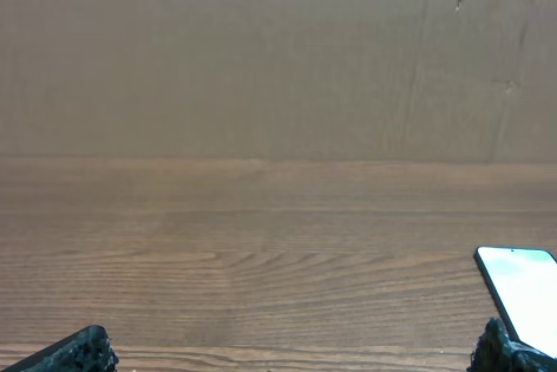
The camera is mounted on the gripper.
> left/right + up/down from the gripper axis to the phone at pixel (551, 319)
Right: 21.0 cm; down: 14.7 cm.
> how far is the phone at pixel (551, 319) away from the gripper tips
Approximately 31.0 cm.
